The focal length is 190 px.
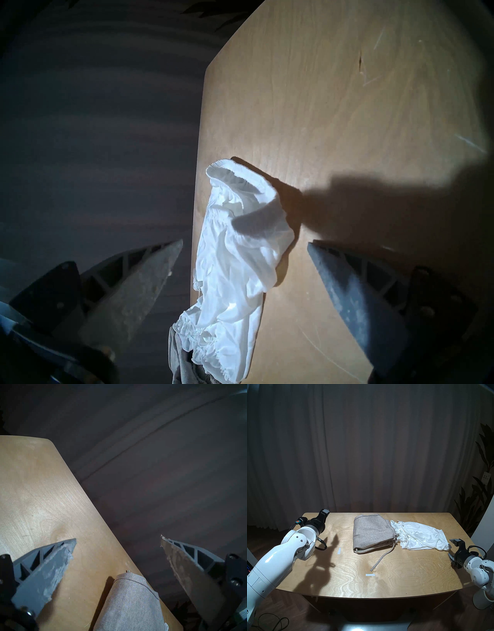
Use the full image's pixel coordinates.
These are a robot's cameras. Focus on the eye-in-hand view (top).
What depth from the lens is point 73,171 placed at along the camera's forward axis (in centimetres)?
73.7

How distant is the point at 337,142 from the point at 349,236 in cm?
5.4

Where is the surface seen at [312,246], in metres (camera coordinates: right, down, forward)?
(0.041, 0.033, 0.110)

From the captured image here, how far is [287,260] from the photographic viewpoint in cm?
14.6

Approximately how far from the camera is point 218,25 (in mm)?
808

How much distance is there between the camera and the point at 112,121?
755 mm

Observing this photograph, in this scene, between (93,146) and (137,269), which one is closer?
(137,269)

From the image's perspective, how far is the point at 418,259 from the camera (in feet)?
0.215

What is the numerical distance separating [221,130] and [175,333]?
417mm

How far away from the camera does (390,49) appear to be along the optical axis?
2.82 inches

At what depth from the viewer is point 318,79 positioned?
0.117 m

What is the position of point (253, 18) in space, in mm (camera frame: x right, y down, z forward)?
(12, -213, 201)

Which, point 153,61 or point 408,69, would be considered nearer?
point 408,69

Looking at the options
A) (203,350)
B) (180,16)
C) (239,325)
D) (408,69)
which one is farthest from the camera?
(180,16)

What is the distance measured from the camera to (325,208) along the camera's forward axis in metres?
0.113

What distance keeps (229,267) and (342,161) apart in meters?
0.136

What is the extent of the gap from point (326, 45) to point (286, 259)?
15.6 cm
